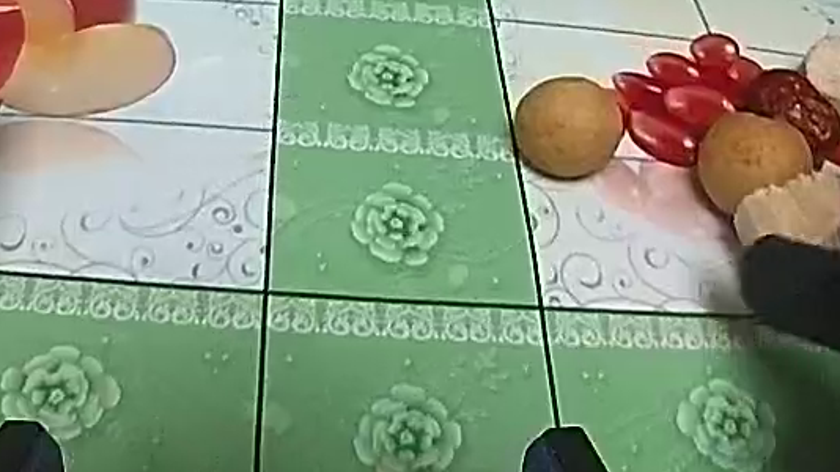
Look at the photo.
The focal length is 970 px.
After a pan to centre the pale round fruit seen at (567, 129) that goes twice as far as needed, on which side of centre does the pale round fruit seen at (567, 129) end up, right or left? left
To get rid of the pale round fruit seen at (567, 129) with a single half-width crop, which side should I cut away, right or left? right
